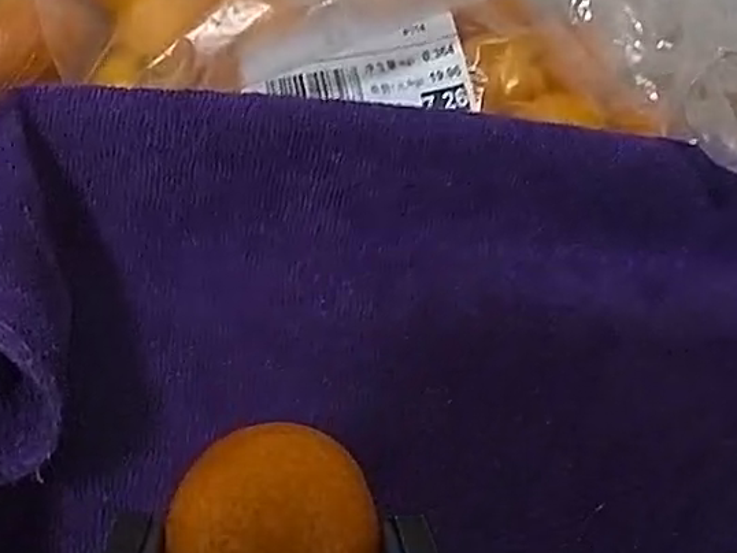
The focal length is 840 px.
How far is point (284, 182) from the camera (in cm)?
18.9
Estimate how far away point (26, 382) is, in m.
0.143
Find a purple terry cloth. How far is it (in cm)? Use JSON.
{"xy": [706, 422], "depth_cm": 18.5}
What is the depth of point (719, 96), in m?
0.207
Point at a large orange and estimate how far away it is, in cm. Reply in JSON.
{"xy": [271, 533], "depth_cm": 10.8}
